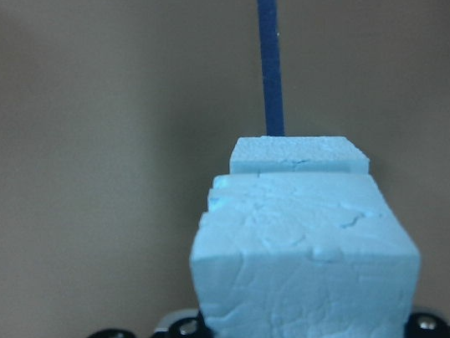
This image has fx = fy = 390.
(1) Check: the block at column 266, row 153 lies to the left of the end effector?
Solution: Yes
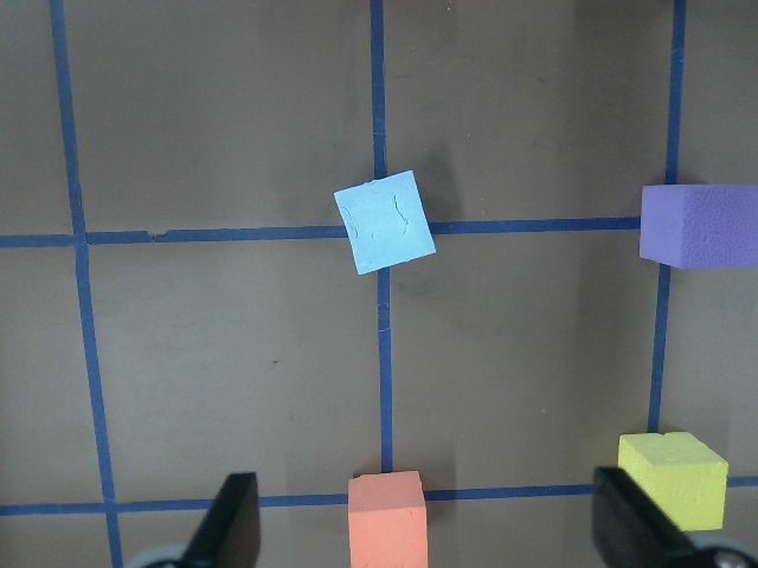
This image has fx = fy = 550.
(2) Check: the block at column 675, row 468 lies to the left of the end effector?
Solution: No
